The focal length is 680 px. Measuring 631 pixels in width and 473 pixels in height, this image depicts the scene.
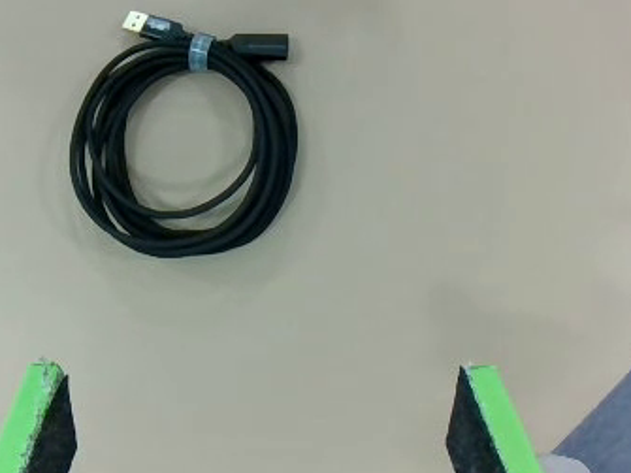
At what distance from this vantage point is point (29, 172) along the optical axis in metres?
0.376

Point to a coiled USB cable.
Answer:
[97,157]

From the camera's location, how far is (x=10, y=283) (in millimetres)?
372

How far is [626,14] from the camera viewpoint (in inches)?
15.42

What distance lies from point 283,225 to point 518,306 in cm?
14.3

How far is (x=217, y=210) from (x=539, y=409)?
0.721 ft

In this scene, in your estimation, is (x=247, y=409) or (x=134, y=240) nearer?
(x=134, y=240)

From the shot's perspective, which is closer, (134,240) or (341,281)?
(134,240)

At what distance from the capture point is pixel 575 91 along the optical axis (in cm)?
38.8

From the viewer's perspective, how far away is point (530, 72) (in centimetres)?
38.8

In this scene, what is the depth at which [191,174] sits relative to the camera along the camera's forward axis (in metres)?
0.379

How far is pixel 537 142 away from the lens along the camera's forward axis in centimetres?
38.6

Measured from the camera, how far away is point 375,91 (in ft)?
1.261

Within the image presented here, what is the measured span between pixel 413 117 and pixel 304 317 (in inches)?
5.05

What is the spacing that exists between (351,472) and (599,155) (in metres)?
0.235

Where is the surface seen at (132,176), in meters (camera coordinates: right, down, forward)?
(-0.103, -0.034, 0.378)

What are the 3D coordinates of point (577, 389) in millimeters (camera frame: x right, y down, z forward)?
(156, 90, 380)
